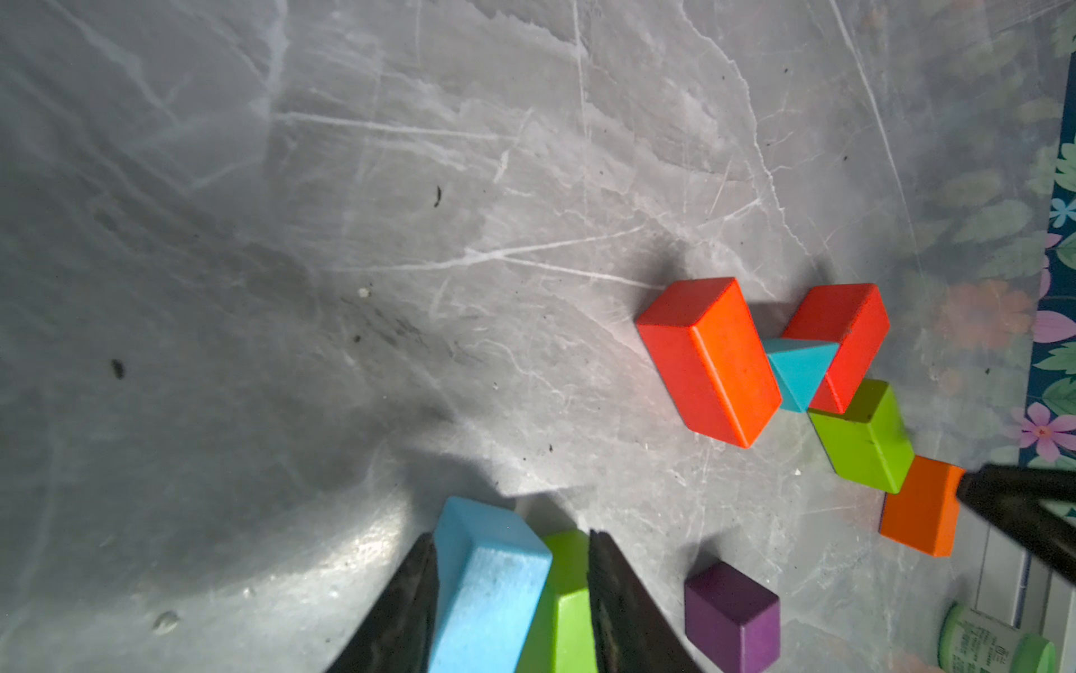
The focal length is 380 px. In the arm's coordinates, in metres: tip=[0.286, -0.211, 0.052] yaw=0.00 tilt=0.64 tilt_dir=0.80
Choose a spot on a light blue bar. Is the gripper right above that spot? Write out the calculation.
Light blue bar: at (488, 589)
Going straight down, the gripper lands at: (501, 522)
Gap right in the image: about -0.007 m
Gap up in the image: about -0.013 m
Image right, in the arm's axes = (cos(yaw), sin(yaw)) = (cos(0.00), sin(0.00)) = (1.000, 0.000)
Image up, in the arm's axes = (-sin(yaw), cos(yaw)) = (0.000, 1.000)
Move = gap right * image right + gap up * image up = -0.007 * (1.000, 0.000) + (-0.013) * (0.000, 1.000) = (-0.007, -0.013) m
Target = tip + move = (0.286, -0.211) + (-0.007, -0.013) = (0.279, -0.224) m
Length of the move = sqrt((-0.007)^2 + (-0.013)^2) = 0.015 m
Lined up (within 0.02 m)? 0.015 < 0.02, so yes
